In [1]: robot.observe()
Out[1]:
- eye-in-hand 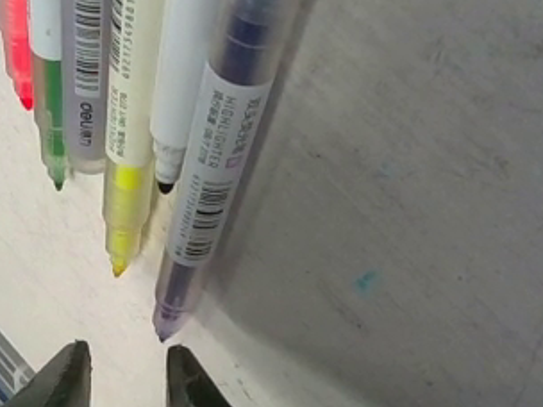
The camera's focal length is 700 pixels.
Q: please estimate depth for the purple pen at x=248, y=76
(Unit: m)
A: 0.098
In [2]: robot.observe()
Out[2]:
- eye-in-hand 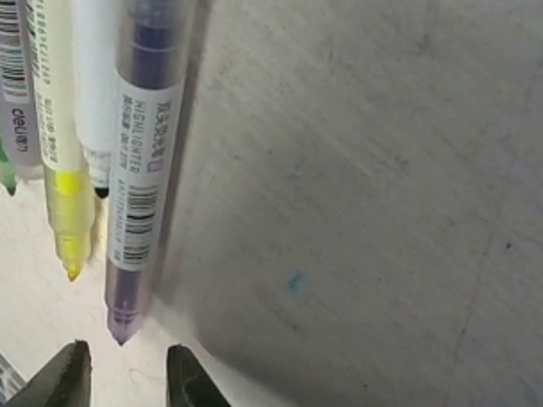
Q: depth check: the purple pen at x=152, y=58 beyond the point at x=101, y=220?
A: no
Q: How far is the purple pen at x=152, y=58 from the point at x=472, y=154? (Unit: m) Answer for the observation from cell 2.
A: 0.041
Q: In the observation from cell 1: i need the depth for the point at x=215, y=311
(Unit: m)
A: 0.157
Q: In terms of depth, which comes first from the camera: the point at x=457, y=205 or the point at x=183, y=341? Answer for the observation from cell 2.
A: point at x=457, y=205
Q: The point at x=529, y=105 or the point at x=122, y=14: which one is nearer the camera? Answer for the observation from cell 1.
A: point at x=529, y=105
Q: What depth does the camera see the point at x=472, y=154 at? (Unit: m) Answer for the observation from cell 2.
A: 0.078
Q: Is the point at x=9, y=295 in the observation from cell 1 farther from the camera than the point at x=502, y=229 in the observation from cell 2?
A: yes
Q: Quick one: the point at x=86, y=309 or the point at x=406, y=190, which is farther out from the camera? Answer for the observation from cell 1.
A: point at x=86, y=309
